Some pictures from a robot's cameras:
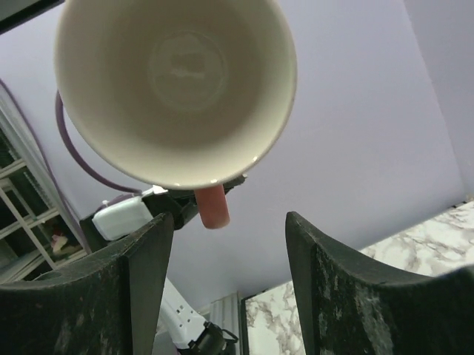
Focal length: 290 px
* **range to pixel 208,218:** 141 mm
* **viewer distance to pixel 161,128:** 135 mm
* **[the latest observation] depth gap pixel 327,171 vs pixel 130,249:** 721 mm
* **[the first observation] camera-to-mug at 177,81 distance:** 145 mm
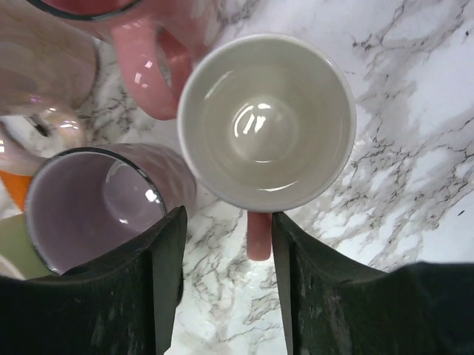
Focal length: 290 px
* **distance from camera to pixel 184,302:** 272 mm
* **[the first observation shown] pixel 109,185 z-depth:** 787 mm
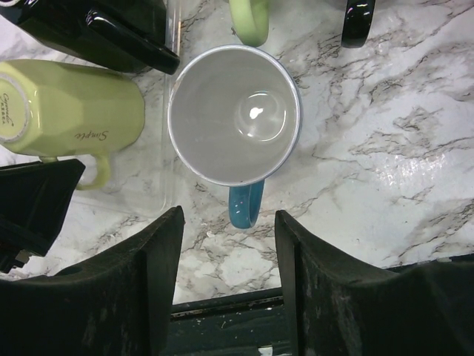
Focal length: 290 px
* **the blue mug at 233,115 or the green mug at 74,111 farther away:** the blue mug
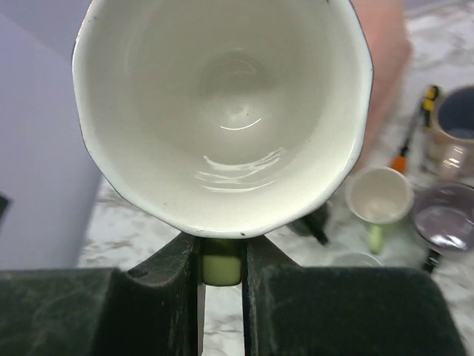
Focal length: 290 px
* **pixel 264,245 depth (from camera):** 99 mm
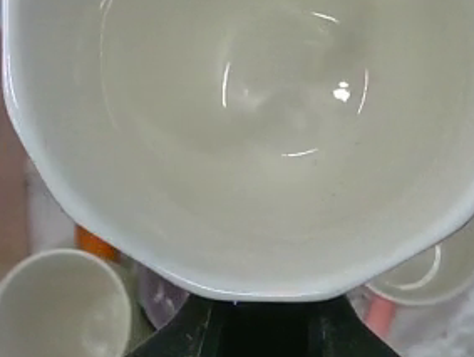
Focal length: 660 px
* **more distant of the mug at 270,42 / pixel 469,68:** the mug at 270,42
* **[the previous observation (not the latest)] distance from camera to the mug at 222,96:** 116 mm
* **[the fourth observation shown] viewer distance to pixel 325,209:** 502 mm
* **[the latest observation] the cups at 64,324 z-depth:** 396 mm
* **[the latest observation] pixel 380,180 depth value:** 119 mm
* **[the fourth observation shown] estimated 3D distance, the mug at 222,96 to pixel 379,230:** 352 mm
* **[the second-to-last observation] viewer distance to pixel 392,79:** 427 mm
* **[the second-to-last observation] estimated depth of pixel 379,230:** 390 mm
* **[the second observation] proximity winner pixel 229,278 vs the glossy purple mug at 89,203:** the glossy purple mug at 89,203
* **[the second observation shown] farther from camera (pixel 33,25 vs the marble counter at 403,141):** the marble counter at 403,141
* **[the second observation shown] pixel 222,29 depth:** 223 mm
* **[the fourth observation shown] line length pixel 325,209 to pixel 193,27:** 450 mm
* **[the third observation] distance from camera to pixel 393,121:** 240 mm
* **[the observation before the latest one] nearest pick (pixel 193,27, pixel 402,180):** pixel 193,27
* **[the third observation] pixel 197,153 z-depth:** 191 mm
